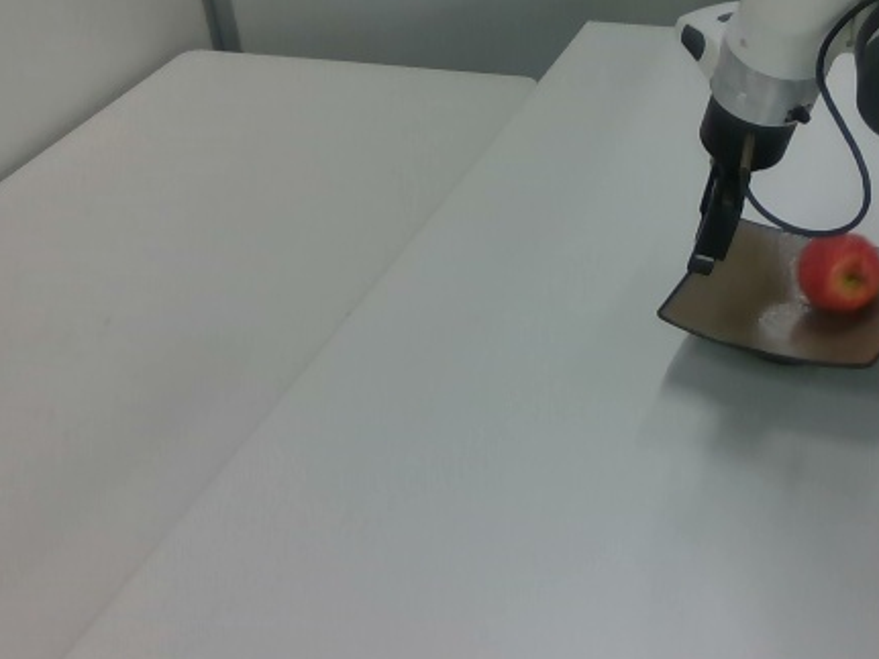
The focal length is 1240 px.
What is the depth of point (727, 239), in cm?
104.1
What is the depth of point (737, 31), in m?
0.95
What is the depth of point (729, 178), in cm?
103.5
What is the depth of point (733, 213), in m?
1.02
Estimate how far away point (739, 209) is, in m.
1.02
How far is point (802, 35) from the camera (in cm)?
91.1
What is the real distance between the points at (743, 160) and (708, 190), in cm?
5.3
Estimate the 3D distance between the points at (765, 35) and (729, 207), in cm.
15.1
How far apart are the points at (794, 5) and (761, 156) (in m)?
0.15
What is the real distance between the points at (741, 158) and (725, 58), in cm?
8.9
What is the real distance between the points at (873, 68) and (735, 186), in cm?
19.5
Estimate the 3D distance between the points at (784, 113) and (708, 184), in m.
0.11
